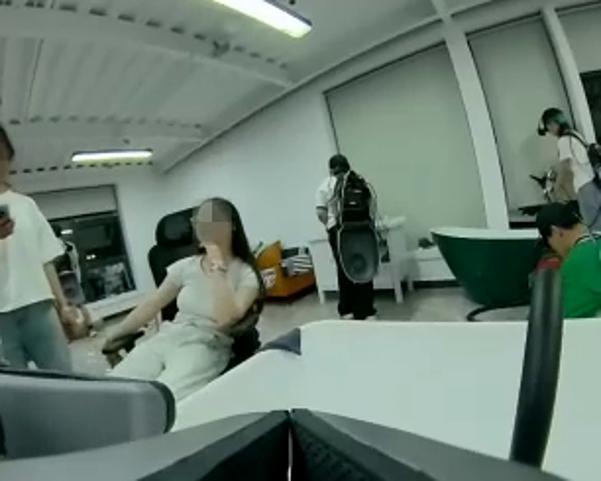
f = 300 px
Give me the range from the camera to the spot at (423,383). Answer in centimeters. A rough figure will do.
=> around 79 centimeters
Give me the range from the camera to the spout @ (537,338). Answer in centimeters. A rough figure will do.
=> around 17 centimeters
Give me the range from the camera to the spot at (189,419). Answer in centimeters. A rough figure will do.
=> around 62 centimeters
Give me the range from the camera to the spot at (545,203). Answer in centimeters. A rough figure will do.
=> around 252 centimeters
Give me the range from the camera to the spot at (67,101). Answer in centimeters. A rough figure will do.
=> around 276 centimeters
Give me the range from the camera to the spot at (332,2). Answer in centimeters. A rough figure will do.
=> around 243 centimeters
